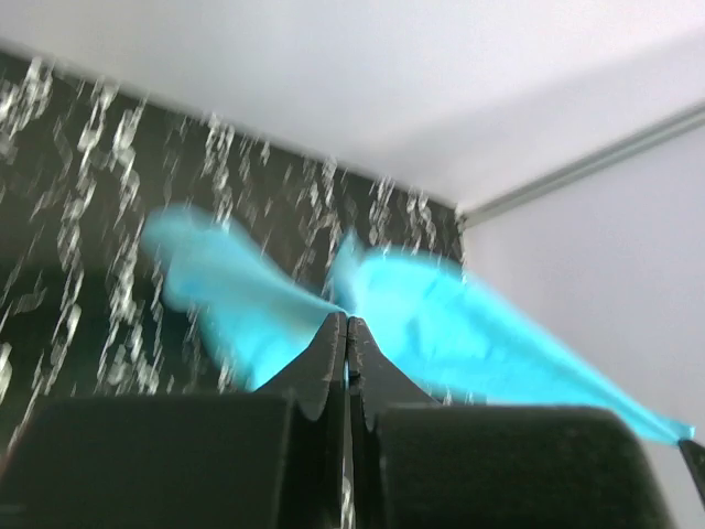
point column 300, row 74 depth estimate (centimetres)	59.8
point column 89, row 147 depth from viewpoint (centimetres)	55.4
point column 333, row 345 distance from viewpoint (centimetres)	10.7
